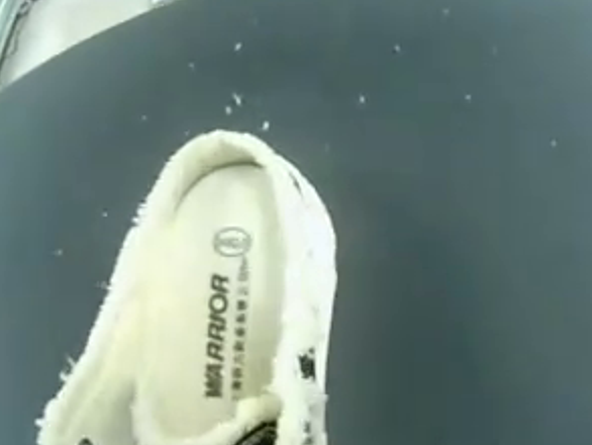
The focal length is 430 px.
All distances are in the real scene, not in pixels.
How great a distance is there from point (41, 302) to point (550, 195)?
0.286 meters

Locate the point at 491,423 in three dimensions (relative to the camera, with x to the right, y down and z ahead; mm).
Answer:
(86, 85, 157)

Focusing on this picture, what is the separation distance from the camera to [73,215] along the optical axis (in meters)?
0.234

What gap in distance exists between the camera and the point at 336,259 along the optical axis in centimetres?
19.0

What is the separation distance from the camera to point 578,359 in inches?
6.05

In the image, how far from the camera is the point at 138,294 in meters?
0.146

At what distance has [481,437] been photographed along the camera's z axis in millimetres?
156

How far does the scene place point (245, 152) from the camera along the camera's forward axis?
0.535 feet

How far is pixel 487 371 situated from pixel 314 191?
11.2cm

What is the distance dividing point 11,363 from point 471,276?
27.9 centimetres

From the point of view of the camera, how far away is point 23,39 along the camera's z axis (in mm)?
1501

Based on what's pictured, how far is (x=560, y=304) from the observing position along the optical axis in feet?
0.530

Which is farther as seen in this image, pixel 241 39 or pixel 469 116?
pixel 241 39

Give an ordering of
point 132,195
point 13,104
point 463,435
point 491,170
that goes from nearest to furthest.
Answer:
point 463,435
point 491,170
point 132,195
point 13,104

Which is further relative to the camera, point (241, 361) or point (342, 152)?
point (342, 152)

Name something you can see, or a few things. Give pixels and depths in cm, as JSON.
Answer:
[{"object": "shoe", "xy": [205, 379], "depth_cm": 13.2}]

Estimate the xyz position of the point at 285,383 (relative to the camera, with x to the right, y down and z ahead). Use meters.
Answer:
(-0.003, 0.040, 0.102)

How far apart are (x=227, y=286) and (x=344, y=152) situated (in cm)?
9.0
